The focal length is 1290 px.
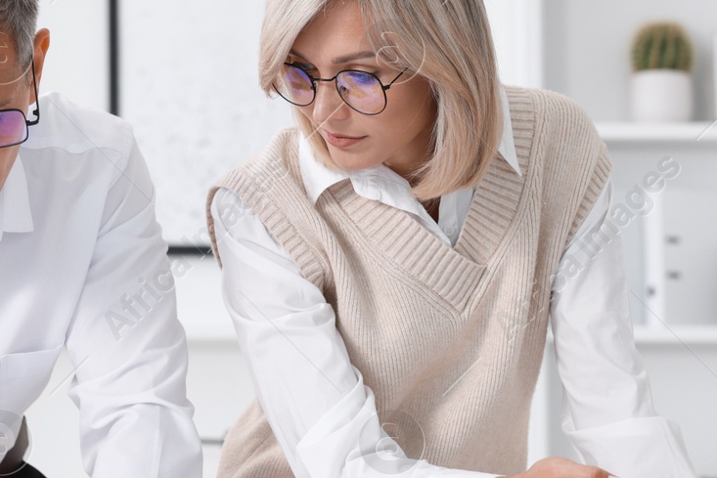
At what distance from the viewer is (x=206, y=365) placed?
320 centimetres

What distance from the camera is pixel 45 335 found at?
147 centimetres

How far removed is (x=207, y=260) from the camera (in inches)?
128

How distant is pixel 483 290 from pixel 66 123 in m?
0.53

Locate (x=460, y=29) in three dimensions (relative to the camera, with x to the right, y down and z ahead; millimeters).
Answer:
(110, -229, 1438)

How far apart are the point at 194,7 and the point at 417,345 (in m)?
1.95

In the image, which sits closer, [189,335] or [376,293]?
[376,293]

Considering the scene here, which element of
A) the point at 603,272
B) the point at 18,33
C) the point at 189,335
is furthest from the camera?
the point at 189,335

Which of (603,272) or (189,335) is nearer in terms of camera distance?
(603,272)

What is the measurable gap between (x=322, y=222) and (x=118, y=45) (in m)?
1.84

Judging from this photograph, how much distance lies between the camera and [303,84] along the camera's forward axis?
1414mm

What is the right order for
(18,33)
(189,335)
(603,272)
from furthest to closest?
(189,335) > (603,272) > (18,33)

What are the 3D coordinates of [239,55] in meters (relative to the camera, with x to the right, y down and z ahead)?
(-0.30, -0.46, 3.22)

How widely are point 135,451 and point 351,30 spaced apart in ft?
1.68

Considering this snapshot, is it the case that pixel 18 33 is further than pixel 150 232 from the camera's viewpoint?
No

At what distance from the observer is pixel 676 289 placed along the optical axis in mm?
3270

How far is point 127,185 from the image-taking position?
1.53 m

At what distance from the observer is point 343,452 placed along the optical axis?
1319 millimetres

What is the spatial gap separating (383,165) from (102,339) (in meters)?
0.38

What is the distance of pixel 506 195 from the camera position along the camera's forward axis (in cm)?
154

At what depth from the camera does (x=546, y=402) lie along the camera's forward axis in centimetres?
323

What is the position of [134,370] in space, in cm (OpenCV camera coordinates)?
(-25, 15, 144)

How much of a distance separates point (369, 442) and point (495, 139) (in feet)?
1.27
